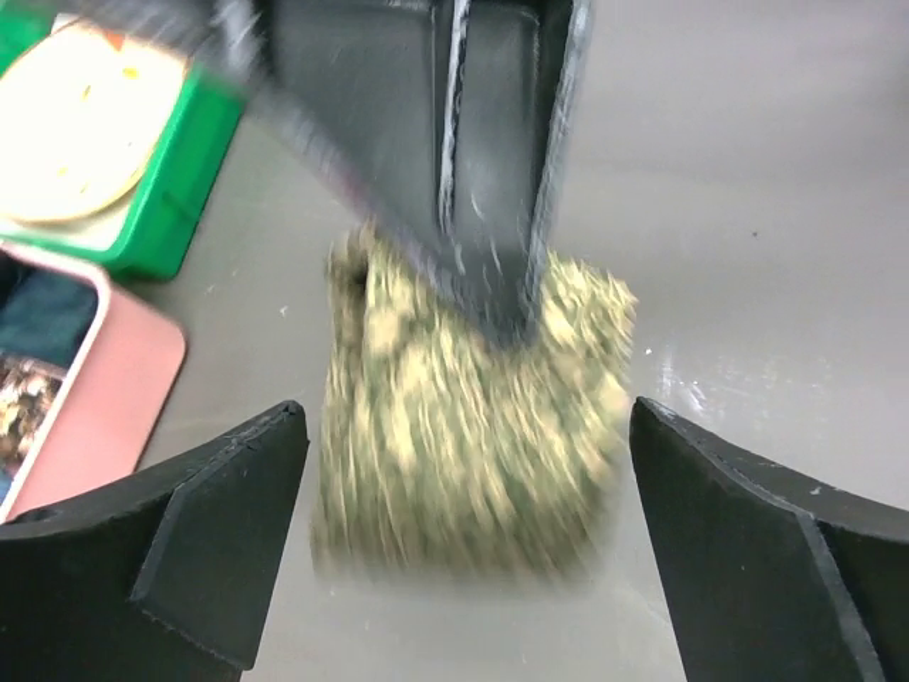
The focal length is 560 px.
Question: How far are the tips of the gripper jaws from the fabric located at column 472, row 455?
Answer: 0.038 m

